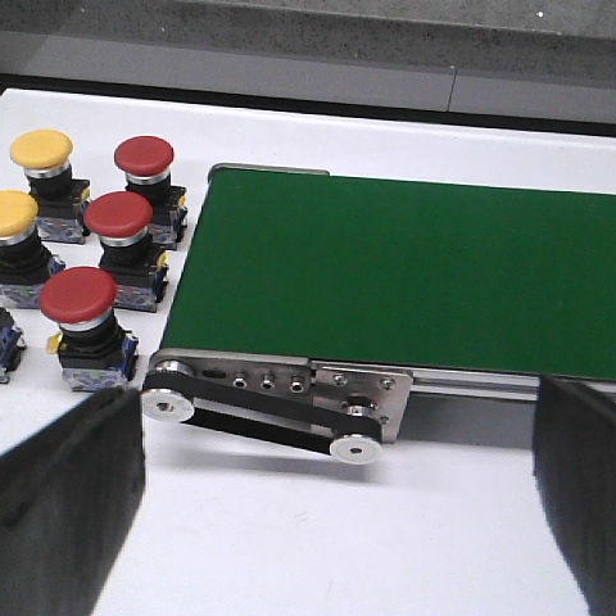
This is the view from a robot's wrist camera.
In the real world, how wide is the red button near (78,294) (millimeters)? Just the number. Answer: 37
